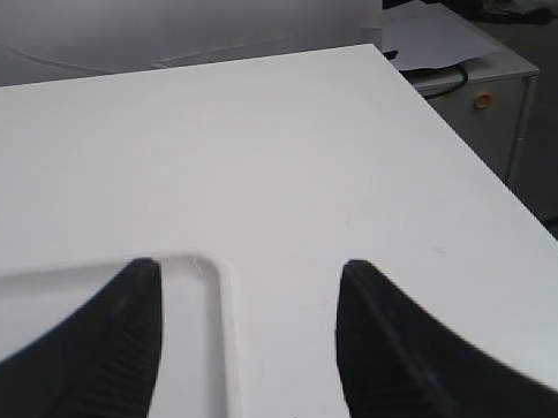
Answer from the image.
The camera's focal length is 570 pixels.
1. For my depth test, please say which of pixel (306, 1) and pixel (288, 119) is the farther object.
pixel (306, 1)
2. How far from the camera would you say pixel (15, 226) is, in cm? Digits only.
44.0
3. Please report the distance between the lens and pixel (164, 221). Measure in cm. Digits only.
44.0
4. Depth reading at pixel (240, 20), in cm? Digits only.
77.9
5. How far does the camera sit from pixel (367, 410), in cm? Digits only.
10.2
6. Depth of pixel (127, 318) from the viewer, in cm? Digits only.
9.1
